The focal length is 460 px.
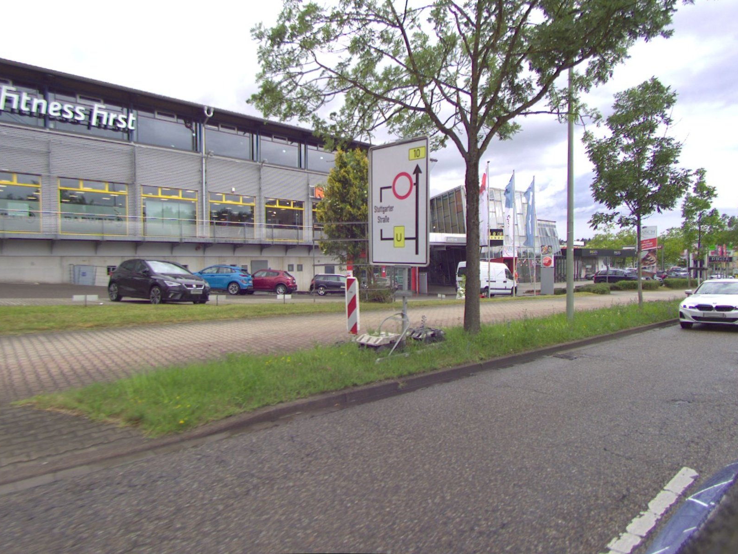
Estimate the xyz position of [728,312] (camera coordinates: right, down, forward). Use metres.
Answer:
(9.89, 0.93, 13.45)

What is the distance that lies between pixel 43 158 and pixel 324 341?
21.5 meters

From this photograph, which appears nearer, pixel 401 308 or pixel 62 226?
pixel 401 308

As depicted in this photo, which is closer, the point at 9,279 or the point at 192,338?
the point at 192,338

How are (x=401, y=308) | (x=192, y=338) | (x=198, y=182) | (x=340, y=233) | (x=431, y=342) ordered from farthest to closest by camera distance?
(x=198, y=182) > (x=340, y=233) > (x=401, y=308) > (x=192, y=338) > (x=431, y=342)

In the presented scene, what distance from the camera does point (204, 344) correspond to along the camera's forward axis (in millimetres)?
7973

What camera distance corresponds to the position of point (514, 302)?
66.7 feet

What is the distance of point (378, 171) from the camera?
8.02 m

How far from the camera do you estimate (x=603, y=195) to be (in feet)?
54.5

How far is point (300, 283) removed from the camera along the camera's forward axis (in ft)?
109

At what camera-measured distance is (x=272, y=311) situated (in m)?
12.9

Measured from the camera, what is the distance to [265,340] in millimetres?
8712

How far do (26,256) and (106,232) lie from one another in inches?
151

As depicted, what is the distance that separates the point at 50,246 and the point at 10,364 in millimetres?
19731

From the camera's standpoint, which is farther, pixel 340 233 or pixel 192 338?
pixel 340 233

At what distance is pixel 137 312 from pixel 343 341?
6.04 metres

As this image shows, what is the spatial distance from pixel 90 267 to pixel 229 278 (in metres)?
7.34

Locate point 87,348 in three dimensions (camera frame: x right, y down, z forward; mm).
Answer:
(-4708, 1153, 7332)

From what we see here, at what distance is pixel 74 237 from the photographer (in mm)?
21638

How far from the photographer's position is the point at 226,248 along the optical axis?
2903 centimetres

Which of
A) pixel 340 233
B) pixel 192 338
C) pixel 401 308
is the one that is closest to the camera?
pixel 192 338

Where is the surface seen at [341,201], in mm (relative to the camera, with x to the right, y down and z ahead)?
(-1069, -2728, 17311)

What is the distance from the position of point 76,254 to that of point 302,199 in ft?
50.2
